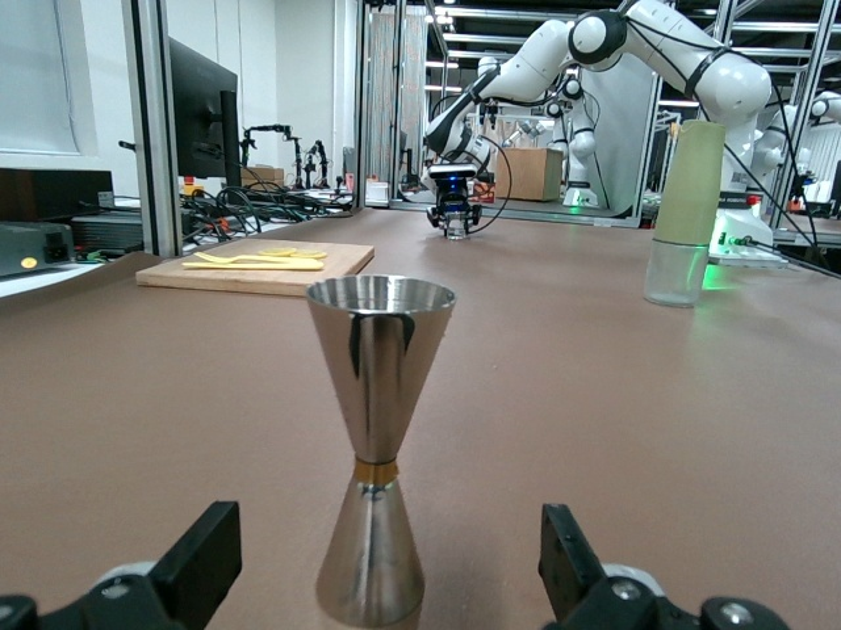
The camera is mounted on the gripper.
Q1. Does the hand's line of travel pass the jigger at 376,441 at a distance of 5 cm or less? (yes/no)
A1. Yes.

